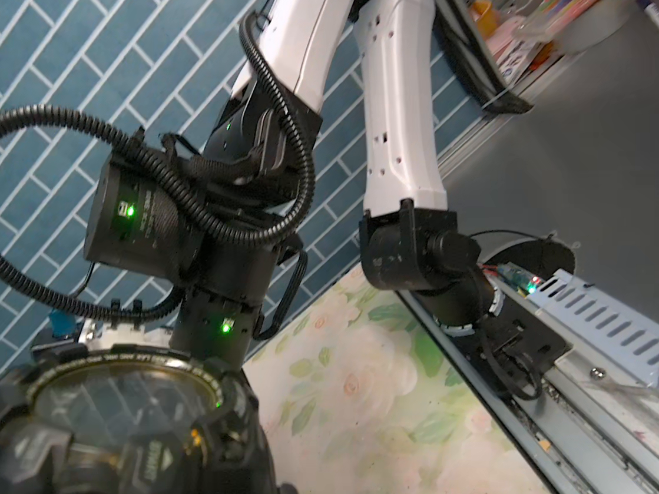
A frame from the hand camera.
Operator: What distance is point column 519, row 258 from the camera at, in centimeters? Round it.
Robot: 46 cm.
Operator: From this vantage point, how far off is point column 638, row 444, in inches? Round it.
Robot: 12 in.
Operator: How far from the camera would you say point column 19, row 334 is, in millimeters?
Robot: 629 mm.
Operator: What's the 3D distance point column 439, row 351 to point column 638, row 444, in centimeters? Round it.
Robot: 18 cm.
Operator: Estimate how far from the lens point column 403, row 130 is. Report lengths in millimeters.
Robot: 382 mm.
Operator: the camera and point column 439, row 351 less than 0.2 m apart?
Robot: No.
